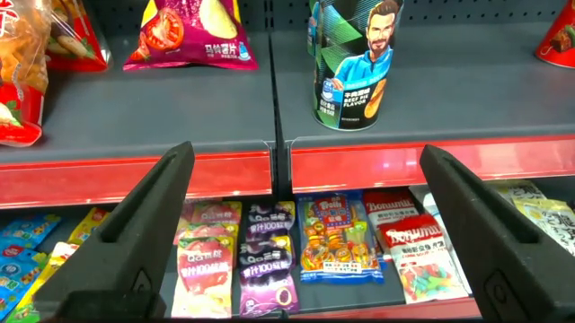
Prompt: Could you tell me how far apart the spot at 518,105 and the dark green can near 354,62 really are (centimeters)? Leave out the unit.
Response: 20.5

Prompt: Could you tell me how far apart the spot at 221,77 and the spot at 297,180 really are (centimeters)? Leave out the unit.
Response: 17.9

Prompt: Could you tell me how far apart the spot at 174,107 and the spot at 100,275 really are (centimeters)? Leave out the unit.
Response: 26.9

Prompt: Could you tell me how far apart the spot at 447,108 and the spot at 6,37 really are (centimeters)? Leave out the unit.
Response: 43.9

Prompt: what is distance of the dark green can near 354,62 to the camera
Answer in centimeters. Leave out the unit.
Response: 23.0

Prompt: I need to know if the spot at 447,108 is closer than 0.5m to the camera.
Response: Yes.

